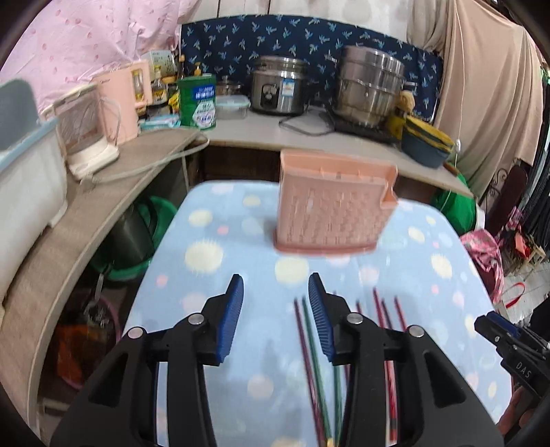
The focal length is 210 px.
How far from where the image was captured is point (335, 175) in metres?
0.308

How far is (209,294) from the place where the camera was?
26.9 cm

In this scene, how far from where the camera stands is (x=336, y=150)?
1.952 ft

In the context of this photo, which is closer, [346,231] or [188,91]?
[346,231]

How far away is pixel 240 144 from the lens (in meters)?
0.575

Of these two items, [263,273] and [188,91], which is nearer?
[263,273]

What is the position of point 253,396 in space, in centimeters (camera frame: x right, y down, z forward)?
(-2.4, 19.1, 17.5)

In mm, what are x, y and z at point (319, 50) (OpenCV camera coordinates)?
(220, -856, 768)

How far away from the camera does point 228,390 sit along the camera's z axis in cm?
17.7

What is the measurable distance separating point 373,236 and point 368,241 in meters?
0.013

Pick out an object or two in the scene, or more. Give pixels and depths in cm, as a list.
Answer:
- chopsticks (311, 347): 22.4 cm
- pink slotted utensil holder (332, 213): 28.1 cm
- worktop (220, 241): 34.2 cm

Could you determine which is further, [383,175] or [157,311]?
[383,175]

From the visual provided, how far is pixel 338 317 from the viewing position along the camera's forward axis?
3.07 inches

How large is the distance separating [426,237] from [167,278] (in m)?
0.518

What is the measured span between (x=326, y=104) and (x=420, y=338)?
3.945 ft

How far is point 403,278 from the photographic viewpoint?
0.997ft

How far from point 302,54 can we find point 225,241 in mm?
1006

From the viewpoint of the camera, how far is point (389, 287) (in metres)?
0.289
